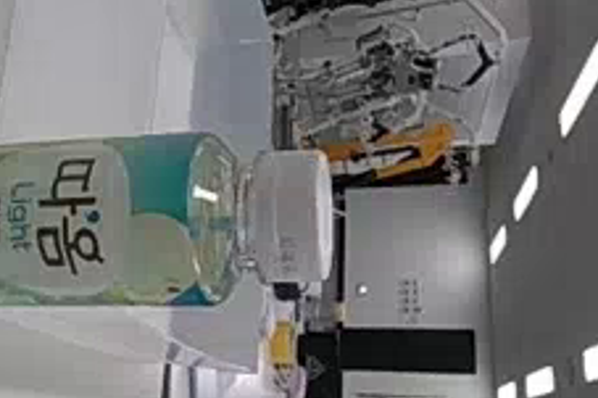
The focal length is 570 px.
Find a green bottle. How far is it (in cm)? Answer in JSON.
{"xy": [17, 225], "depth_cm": 16.7}
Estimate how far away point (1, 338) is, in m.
0.301
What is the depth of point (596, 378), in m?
4.794
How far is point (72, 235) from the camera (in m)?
0.163
